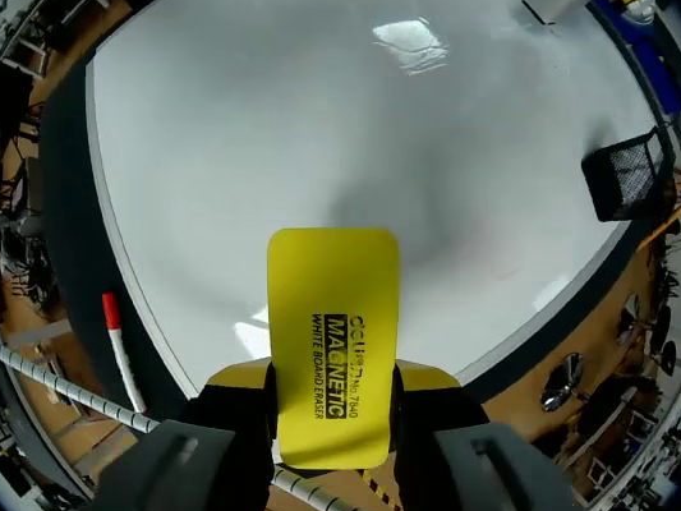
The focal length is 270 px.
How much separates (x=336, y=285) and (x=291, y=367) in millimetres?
34

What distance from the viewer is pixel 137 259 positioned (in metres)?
0.19

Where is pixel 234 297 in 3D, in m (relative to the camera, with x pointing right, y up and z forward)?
(-0.081, -0.032, 0.195)

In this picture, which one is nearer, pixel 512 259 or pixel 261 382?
pixel 261 382

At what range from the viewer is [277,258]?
9.1 centimetres

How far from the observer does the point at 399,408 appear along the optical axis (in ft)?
0.26

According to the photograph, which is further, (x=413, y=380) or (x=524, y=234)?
(x=524, y=234)

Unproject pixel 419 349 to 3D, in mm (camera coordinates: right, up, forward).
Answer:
(63, -75, 199)

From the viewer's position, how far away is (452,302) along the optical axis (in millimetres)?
197

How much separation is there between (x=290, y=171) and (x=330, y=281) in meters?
0.13

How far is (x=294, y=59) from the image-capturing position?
185mm

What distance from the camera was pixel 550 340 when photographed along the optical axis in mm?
203

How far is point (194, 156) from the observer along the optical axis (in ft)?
0.62

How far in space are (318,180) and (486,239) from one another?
139 mm

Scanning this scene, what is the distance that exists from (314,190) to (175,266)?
130mm

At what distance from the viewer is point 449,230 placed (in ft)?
0.63

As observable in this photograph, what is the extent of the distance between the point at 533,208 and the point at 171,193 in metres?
0.31

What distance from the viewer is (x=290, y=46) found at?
184 mm

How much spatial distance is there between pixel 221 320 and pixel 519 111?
32.4 cm

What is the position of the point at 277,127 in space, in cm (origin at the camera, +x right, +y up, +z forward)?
(-4.8, 9.9, 18.8)
